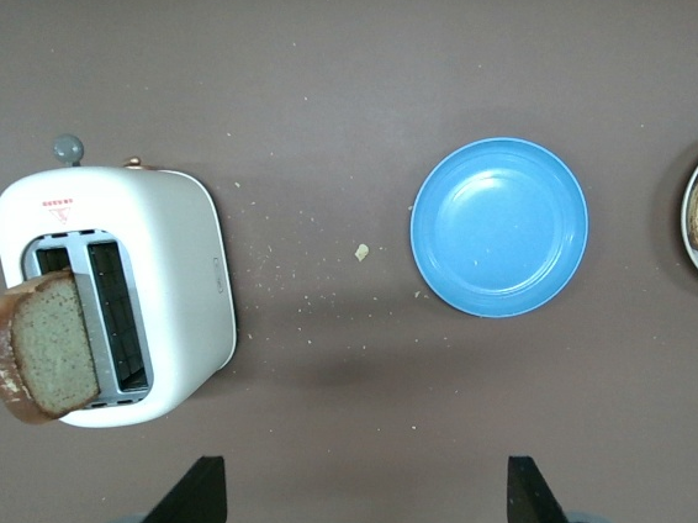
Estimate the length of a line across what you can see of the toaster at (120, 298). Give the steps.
Actual size: about 21.5 cm
Edges: (95, 166), (143, 421)
Apparent size = sqrt((143 - 95)^2 + (421 - 166)^2) = 259 px
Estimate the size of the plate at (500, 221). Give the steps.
Actual size: about 19.8 cm
Edges: (499, 138), (499, 316)
Apparent size = 316 - 138 = 178 px
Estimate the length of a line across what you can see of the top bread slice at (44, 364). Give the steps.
Actual size: about 10.5 cm
Edges: (26, 281), (56, 419)
Apparent size = sqrt((56 - 26)^2 + (419 - 281)^2) = 141 px
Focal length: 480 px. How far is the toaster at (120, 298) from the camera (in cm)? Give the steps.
Depth = focal length * actual size / apparent size = 480 * 21.5 / 259 = 39.8 cm
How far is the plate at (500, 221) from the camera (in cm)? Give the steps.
Depth = focal length * actual size / apparent size = 480 * 19.8 / 178 = 53.4 cm
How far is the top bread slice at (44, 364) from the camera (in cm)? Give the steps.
Depth = focal length * actual size / apparent size = 480 * 10.5 / 141 = 35.7 cm
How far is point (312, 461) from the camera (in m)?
0.59
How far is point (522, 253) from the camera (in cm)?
54.7
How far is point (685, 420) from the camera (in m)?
0.60
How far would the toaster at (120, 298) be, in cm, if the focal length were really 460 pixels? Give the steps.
Depth = focal length * actual size / apparent size = 460 * 21.5 / 259 = 38.2 cm
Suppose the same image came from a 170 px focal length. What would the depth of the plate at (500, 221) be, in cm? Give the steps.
Depth = focal length * actual size / apparent size = 170 * 19.8 / 178 = 18.9 cm
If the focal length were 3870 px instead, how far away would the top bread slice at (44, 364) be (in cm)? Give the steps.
Depth = focal length * actual size / apparent size = 3870 * 10.5 / 141 = 288.2 cm
